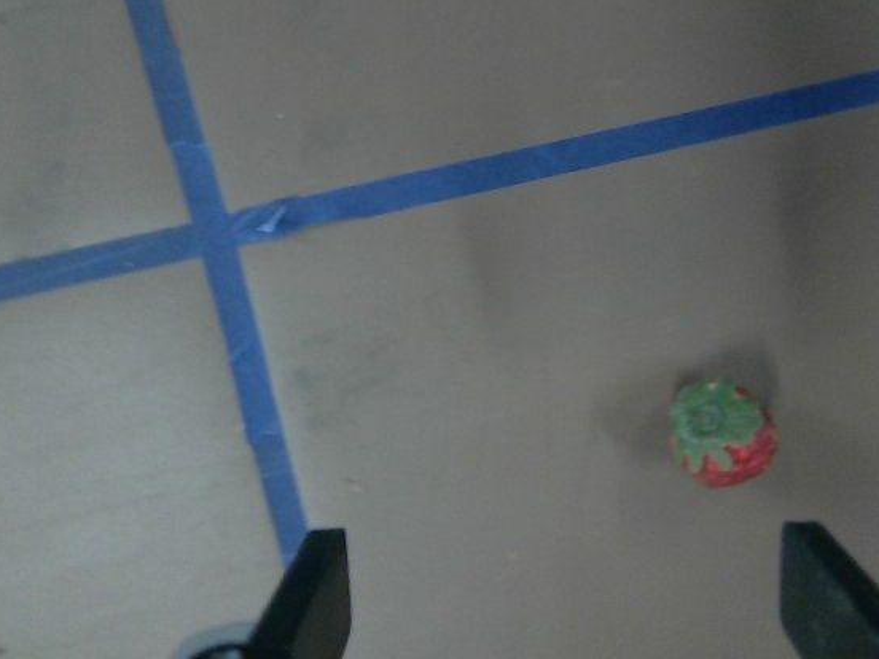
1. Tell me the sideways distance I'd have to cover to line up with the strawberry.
0.051 m right
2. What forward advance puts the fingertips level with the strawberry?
0.057 m
